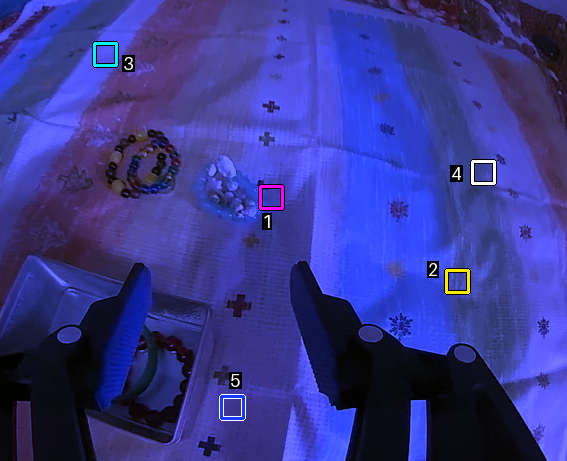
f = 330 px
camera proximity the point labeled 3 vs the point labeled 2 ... point labeled 2
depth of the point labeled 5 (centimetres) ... 21.4
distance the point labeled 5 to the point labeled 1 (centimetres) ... 18.7
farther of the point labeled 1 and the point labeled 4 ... point labeled 4
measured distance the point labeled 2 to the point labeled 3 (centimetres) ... 54.6
